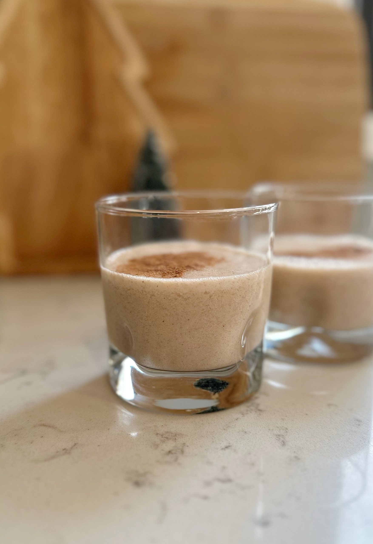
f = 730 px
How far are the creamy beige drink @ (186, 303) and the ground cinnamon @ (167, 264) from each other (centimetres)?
They're about 3.1 centimetres apart.

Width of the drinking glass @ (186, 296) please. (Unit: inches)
2.9 inches, roughly.

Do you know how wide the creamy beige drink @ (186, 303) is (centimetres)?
Somewhere near 7.2 centimetres.

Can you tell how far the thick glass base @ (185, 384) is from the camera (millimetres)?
Approximately 325 millimetres.

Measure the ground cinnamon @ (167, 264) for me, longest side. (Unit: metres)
around 0.051 metres

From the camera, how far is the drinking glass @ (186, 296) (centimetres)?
Approximately 31.4 centimetres.

